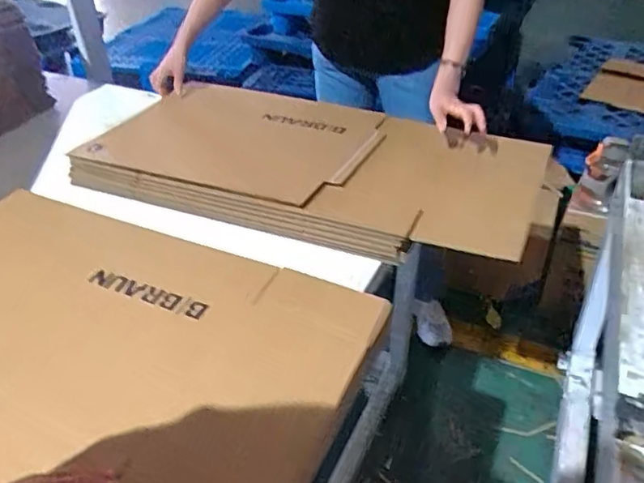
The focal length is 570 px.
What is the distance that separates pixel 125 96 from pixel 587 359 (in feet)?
4.959

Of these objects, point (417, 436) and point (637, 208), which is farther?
point (417, 436)

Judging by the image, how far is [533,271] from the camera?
5.999ft

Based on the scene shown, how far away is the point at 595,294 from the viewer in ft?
4.851

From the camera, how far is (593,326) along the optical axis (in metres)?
1.503

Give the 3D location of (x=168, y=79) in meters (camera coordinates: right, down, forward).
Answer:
(-0.398, -0.423, 1.495)

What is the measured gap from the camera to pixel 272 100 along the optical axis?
4.623 ft

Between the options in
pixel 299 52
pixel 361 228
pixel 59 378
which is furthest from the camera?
pixel 299 52

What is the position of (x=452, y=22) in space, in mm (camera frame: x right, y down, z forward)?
(308, -518, 1360)

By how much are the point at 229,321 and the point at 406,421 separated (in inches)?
37.54

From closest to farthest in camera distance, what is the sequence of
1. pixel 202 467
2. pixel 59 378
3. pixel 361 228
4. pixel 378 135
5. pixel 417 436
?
pixel 202 467 < pixel 59 378 < pixel 361 228 < pixel 378 135 < pixel 417 436

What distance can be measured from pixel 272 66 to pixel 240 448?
1902mm

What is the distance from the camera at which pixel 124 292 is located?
91.0cm

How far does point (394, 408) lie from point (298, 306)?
3.026 ft

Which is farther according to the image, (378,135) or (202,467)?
(378,135)

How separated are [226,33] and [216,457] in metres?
2.128

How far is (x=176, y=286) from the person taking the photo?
35.72 inches

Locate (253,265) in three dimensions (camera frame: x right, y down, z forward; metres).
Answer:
(-0.114, 0.039, 0.947)

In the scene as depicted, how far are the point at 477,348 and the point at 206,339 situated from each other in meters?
1.288

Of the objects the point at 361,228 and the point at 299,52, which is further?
the point at 299,52

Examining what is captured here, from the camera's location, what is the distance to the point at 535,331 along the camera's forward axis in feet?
6.061

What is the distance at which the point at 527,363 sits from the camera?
5.974 ft

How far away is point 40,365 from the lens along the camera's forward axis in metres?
0.820
